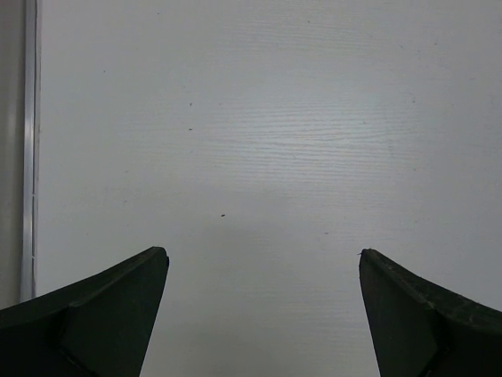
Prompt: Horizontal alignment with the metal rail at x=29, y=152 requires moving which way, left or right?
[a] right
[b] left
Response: b

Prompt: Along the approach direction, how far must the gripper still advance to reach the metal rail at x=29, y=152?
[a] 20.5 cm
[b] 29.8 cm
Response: a

